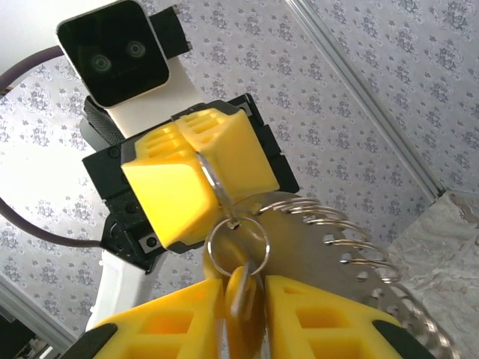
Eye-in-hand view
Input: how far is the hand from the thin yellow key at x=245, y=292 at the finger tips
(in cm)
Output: Approx. 1.3 cm
